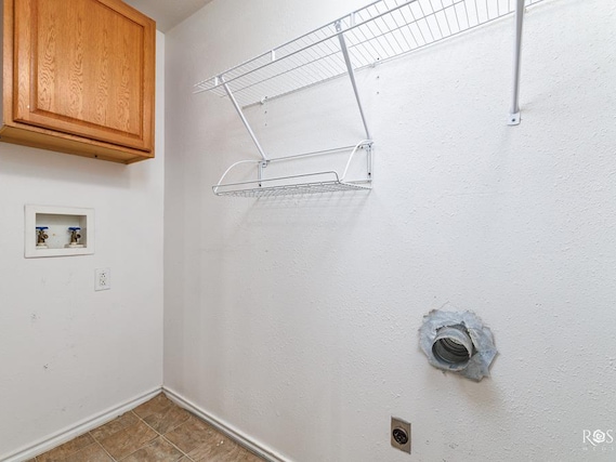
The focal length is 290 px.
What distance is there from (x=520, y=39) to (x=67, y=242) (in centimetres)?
201

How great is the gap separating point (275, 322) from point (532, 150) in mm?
1118

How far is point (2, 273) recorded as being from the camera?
124cm

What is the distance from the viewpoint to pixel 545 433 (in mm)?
832

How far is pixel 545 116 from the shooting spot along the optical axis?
0.83m

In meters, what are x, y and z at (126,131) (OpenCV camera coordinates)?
(-0.90, -0.49, 1.40)

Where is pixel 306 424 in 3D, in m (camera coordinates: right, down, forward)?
(-0.01, 0.82, 1.25)

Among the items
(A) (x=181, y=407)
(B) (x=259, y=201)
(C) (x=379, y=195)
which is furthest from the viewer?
(A) (x=181, y=407)

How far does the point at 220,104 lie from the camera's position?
5.05ft

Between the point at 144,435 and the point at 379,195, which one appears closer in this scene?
the point at 379,195

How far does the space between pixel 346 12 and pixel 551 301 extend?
1.17m

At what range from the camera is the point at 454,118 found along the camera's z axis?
3.11 ft

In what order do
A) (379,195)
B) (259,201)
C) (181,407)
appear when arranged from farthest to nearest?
(181,407)
(259,201)
(379,195)

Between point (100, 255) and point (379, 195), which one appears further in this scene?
point (100, 255)

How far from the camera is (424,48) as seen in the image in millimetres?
982

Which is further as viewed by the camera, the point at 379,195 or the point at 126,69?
the point at 126,69

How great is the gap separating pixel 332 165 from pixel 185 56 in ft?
4.11

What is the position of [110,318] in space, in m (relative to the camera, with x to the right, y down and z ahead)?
(-1.12, 0.50, 1.61)

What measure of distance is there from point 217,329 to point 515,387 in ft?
4.19

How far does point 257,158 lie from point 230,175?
0.67ft

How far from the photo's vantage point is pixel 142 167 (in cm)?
176

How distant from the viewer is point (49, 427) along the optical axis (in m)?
1.37

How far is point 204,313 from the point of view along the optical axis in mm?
1607
